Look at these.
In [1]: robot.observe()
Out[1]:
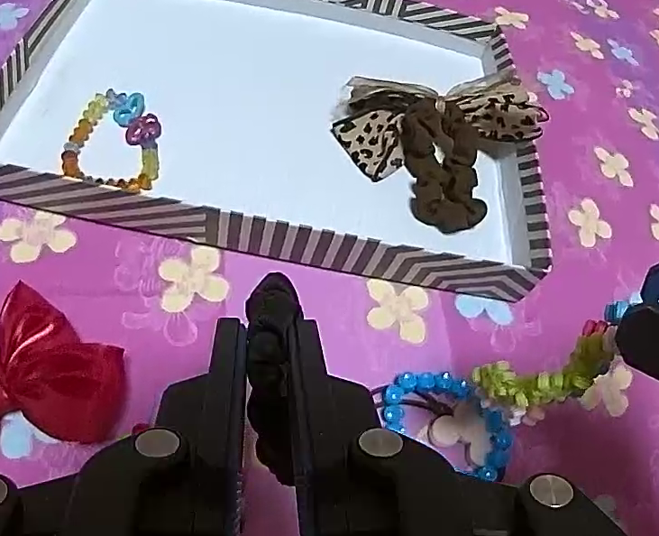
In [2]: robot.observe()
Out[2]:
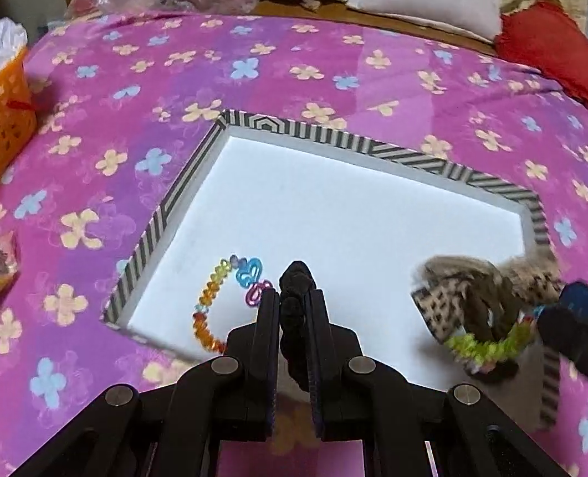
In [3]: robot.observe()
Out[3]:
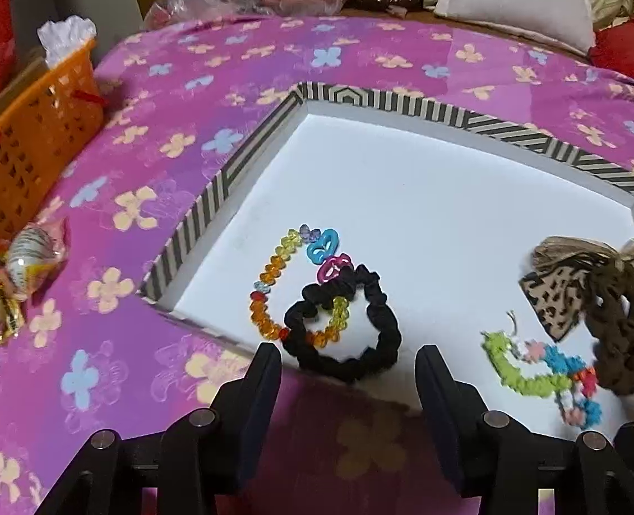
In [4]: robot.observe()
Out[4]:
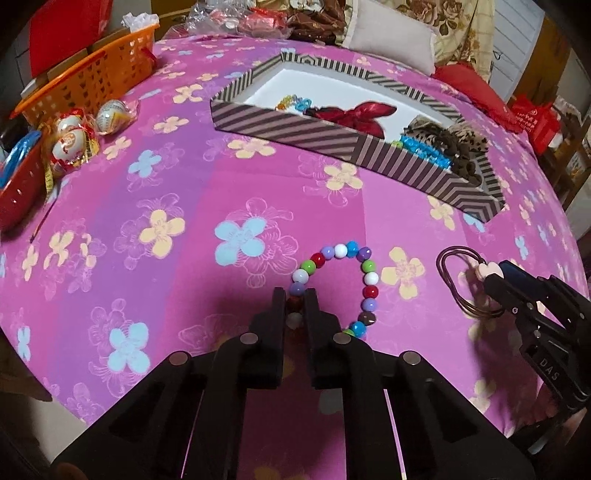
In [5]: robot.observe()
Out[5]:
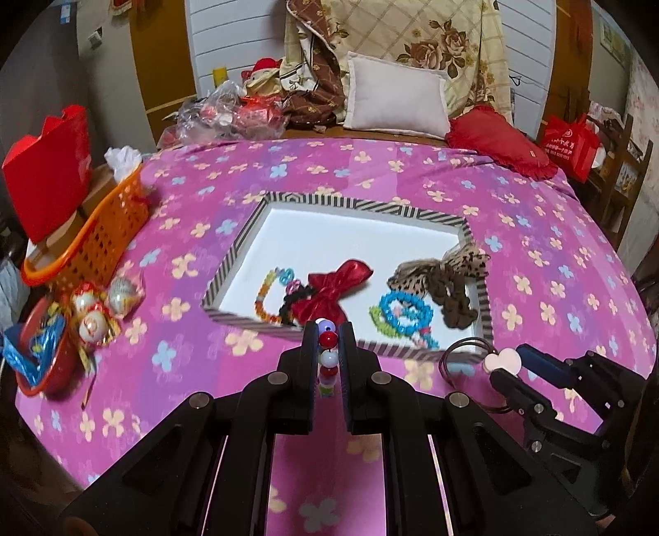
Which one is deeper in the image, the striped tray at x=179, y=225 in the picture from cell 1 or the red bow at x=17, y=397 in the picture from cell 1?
The striped tray is the farther one.

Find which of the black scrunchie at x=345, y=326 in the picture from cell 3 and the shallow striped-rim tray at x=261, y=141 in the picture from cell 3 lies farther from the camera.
The shallow striped-rim tray is more distant.

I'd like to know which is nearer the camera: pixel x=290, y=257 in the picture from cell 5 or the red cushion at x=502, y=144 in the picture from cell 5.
It looks like pixel x=290, y=257 in the picture from cell 5 is nearer.

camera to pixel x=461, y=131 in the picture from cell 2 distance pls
0.375 m, roughly.

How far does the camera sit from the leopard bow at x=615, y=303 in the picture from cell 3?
0.148 m.

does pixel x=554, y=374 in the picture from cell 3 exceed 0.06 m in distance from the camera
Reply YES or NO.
YES

